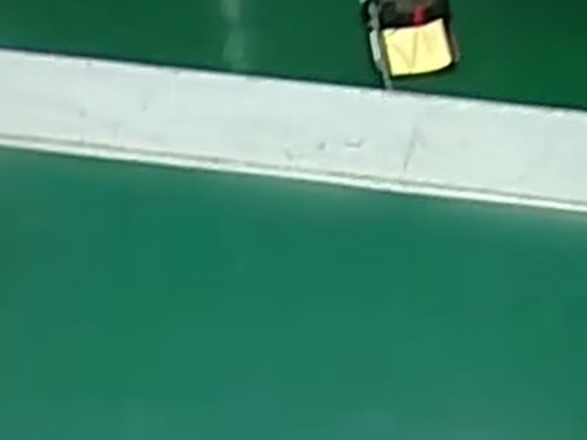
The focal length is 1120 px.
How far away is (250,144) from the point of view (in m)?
0.435

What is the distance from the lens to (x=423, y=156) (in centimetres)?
42.7

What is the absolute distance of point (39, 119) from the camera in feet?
1.454

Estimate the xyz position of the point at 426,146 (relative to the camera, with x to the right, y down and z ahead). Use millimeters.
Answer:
(51, -28, 430)

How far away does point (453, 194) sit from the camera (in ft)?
1.368

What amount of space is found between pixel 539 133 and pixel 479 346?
8.8 centimetres

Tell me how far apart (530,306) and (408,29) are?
5.24 inches

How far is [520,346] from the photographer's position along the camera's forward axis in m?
0.404

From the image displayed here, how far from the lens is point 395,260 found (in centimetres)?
42.0

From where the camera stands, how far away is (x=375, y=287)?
41.9 cm

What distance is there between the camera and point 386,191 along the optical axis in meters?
0.420

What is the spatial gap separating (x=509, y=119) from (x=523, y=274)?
0.067 m

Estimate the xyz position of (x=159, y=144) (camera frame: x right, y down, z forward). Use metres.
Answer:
(-0.052, -0.029, 0.433)

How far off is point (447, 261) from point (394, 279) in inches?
0.82

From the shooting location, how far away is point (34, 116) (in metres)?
0.445

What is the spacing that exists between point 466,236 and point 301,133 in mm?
76

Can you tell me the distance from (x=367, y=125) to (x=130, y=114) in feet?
0.307

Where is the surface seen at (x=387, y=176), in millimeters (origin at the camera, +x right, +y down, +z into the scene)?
(36, -16, 422)
